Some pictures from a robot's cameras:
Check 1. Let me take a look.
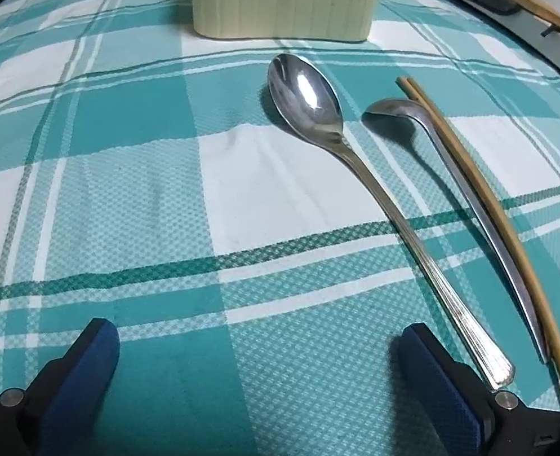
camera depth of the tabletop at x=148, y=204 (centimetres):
14.2
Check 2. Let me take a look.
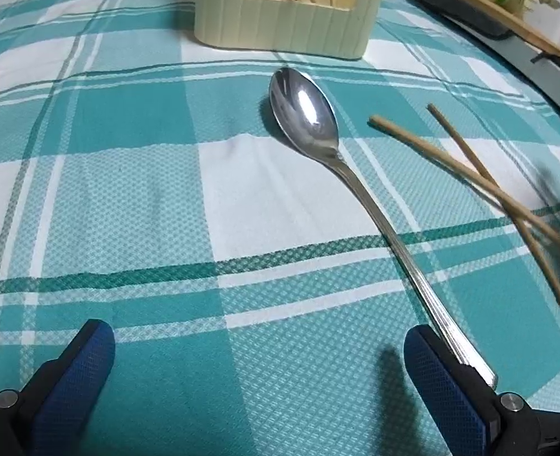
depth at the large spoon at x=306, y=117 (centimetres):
17.9
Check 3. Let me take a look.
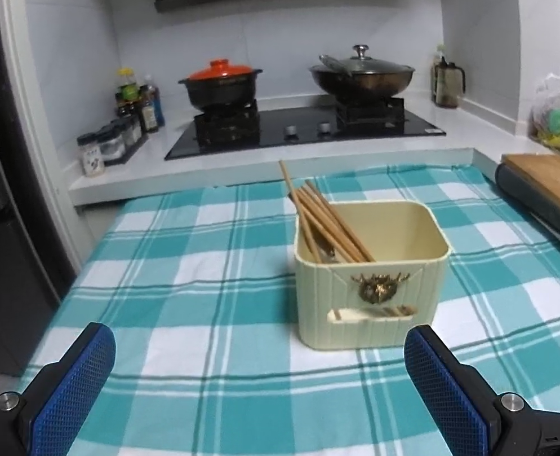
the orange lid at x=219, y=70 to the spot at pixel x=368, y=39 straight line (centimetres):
61.0
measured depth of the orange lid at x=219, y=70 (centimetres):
90.4
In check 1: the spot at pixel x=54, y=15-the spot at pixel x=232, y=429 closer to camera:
spot at pixel x=232, y=429
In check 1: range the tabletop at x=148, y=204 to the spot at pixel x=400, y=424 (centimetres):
13.0
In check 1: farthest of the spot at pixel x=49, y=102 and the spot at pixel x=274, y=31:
spot at pixel x=274, y=31
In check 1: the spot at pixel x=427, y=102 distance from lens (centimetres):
21.3
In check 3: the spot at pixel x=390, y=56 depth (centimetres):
116.7
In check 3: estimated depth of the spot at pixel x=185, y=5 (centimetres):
103.6
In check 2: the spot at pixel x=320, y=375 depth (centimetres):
11.1
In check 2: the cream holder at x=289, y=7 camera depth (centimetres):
23.8
